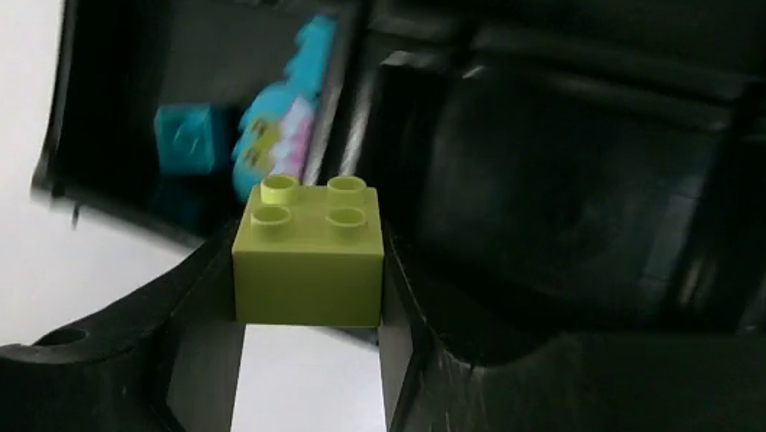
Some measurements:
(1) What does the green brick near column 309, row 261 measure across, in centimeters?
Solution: About 3.2 centimeters
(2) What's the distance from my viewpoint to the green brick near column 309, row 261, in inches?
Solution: About 4.6 inches
